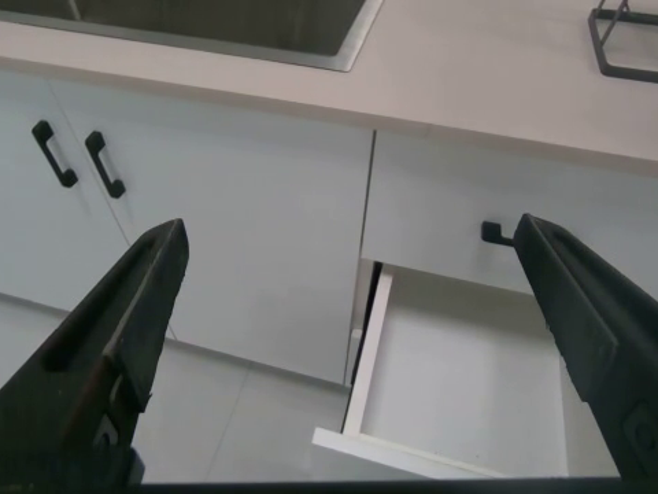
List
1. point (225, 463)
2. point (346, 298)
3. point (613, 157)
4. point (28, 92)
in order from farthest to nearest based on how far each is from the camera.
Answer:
1. point (225, 463)
2. point (346, 298)
3. point (28, 92)
4. point (613, 157)

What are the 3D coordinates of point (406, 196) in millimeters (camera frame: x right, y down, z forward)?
(89, -58, 524)

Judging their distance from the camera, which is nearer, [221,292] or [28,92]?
[28,92]

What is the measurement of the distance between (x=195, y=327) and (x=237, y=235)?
0.36 meters

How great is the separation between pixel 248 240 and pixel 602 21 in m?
0.56

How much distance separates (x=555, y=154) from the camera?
16.81 inches

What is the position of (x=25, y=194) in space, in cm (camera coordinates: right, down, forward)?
(-48.7, -8.4, 70.0)

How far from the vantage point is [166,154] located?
0.56m

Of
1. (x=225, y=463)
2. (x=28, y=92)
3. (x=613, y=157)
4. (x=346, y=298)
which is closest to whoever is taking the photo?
(x=613, y=157)

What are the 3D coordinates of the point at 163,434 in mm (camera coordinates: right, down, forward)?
(-368, 415, 973)

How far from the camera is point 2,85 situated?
0.53 m

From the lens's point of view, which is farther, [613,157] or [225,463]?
[225,463]

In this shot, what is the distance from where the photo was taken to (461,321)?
77.5 cm

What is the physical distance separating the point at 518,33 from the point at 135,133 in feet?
1.68

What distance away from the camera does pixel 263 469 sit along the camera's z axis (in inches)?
37.09

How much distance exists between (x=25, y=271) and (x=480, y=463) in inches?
36.83

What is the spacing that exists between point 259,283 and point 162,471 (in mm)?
516

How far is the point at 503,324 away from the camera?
2.542ft

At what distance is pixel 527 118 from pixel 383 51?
0.19 meters

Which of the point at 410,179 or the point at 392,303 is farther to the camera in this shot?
the point at 392,303

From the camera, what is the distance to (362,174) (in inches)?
20.22

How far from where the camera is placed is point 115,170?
60.1cm

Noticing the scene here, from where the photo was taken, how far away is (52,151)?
60.1 cm
